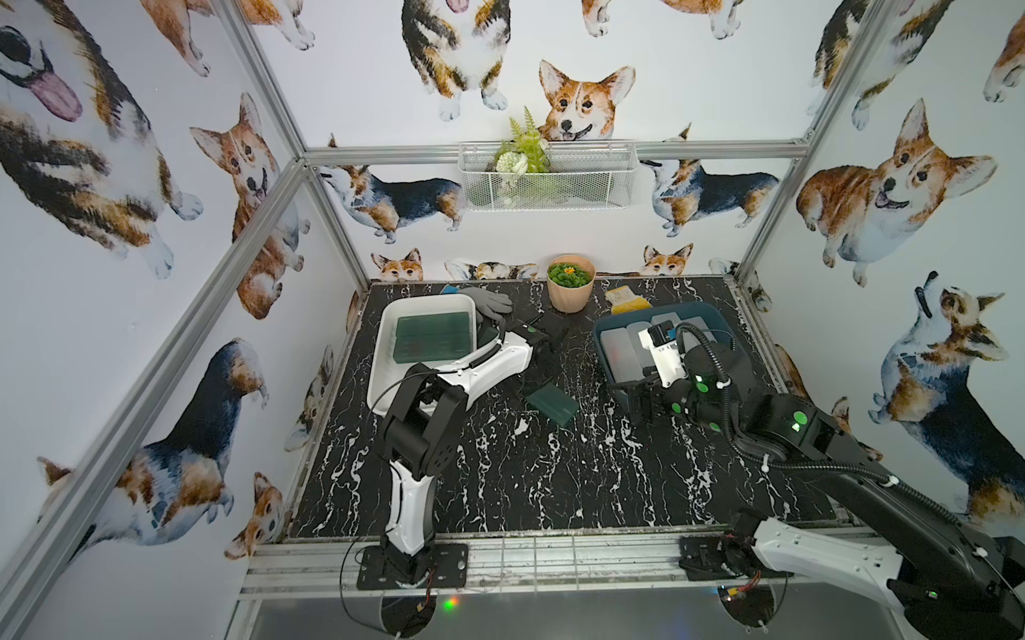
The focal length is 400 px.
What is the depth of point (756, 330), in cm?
114.3
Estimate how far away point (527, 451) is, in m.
0.899
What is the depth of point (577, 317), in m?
1.164
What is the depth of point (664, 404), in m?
0.588
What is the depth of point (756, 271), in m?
1.226
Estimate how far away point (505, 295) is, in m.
1.186
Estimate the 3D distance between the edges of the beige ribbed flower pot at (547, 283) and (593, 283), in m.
0.125
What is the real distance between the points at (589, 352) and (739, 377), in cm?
61.9
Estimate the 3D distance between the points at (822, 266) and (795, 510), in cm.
55.1
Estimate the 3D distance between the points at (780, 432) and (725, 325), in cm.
62.7
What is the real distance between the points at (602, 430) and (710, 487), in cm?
25.0
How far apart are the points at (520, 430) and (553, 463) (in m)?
0.108
